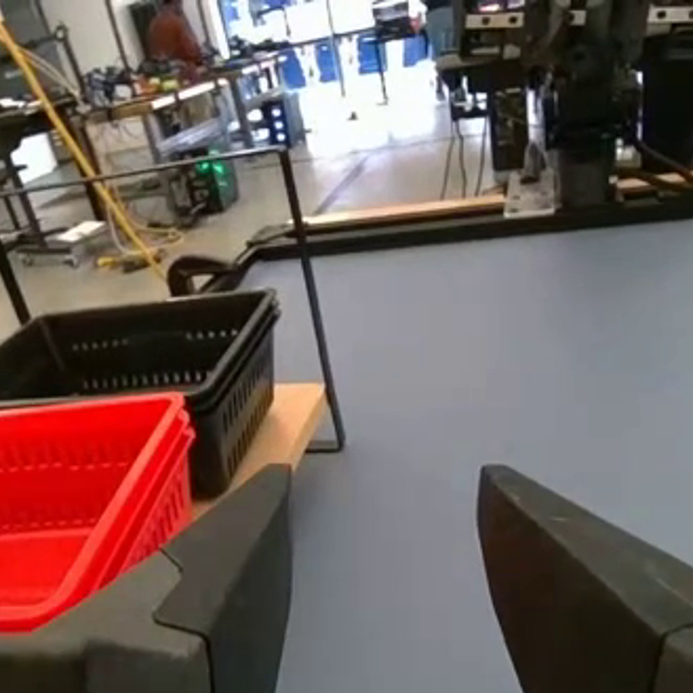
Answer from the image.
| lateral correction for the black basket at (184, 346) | left |
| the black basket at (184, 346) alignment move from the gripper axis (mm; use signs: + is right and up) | (-88, -52) |
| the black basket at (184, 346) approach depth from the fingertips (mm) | 264 |
